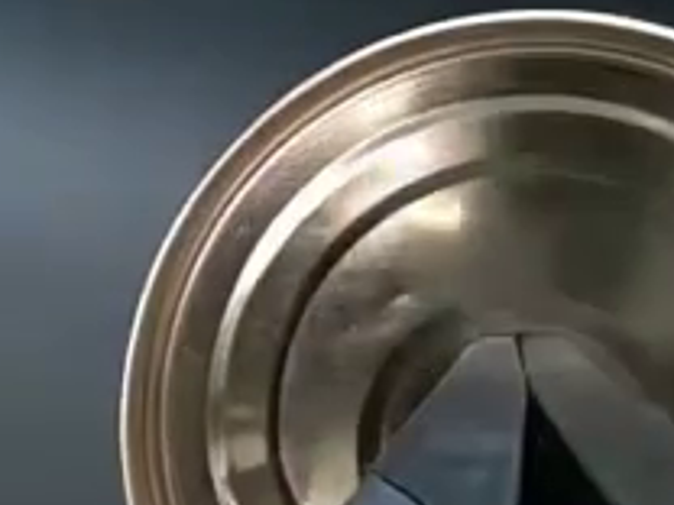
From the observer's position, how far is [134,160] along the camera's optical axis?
0.151 meters

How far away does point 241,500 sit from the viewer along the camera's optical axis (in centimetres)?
11.9

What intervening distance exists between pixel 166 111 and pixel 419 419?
0.078 m

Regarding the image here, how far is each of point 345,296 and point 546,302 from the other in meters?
0.024

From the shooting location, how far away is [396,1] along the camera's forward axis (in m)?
0.141

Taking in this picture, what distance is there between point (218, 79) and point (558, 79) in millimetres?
51

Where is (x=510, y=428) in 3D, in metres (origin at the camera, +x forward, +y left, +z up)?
(0.083, -0.014, -0.014)

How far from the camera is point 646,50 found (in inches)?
4.51

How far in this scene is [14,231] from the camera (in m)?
0.155

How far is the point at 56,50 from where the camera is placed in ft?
0.498

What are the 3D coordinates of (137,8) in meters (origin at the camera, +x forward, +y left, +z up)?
(0.149, 0.027, 0.034)

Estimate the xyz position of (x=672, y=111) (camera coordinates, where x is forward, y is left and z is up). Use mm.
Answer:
(116, -38, 16)

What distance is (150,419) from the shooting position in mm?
118

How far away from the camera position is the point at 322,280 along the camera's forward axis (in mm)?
119

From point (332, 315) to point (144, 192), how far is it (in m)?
0.043

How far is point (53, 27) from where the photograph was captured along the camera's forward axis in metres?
0.152
